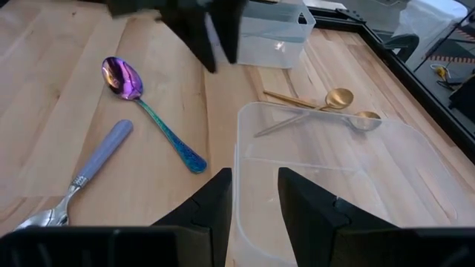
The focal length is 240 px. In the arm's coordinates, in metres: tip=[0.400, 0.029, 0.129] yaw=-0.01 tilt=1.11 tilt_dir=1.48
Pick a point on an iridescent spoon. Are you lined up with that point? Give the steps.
Iridescent spoon: at (122, 80)
Where the gripper would land if lowered vertically: (221, 262)
Gap right in the picture ≈ -0.139 m
Gap up in the picture ≈ 0.198 m
Picture right, in the arm's axes = (cos(yaw), sin(yaw)) = (cos(-0.01), sin(-0.01)) = (1.000, -0.010)
Picture up, in the arm's axes = (-sin(yaw), cos(yaw)) = (0.010, 1.000)
Move = gap right × picture right + gap up × picture up = -0.139 × (1.000, -0.010) + 0.198 × (0.010, 1.000) = (-0.137, 0.199) m
Target = tip + move = (0.400, 0.029) + (-0.137, 0.199) = (0.263, 0.228) m
Length of the move = √((-0.137)² + 0.199²) = 0.242 m
Lined up (within 0.02 m)? 0.242 ≥ 0.02, so no
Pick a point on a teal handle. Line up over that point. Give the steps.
Teal handle: at (195, 162)
Where the gripper would land if lowered vertically: (221, 262)
Gap right in the picture ≈ -0.034 m
Gap up in the picture ≈ 0.099 m
Picture right, in the arm's axes = (cos(yaw), sin(yaw)) = (cos(-0.01), sin(-0.01)) = (1.000, -0.010)
Picture up, in the arm's axes = (-sin(yaw), cos(yaw)) = (0.010, 1.000)
Move = gap right × picture right + gap up × picture up = -0.034 × (1.000, -0.010) + 0.099 × (0.010, 1.000) = (-0.033, 0.099) m
Target = tip + move = (0.400, 0.029) + (-0.033, 0.099) = (0.367, 0.128) m
Length of the move = √((-0.033)² + 0.099²) = 0.104 m
Lined up to begin with (within 0.02 m)? 0.104 ≥ 0.02, so no
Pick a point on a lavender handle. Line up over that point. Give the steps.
Lavender handle: at (122, 128)
Where the gripper would land if lowered vertically: (221, 262)
Gap right in the picture ≈ -0.122 m
Gap up in the picture ≈ 0.133 m
Picture right, in the arm's axes = (cos(yaw), sin(yaw)) = (cos(-0.01), sin(-0.01)) = (1.000, -0.010)
Picture up, in the arm's axes = (-sin(yaw), cos(yaw)) = (0.010, 1.000)
Move = gap right × picture right + gap up × picture up = -0.122 × (1.000, -0.010) + 0.133 × (0.010, 1.000) = (-0.121, 0.134) m
Target = tip + move = (0.400, 0.029) + (-0.121, 0.134) = (0.279, 0.163) m
Length of the move = √((-0.121)² + 0.134²) = 0.181 m
Lined up to begin with (within 0.02 m)? 0.181 ≥ 0.02, so no
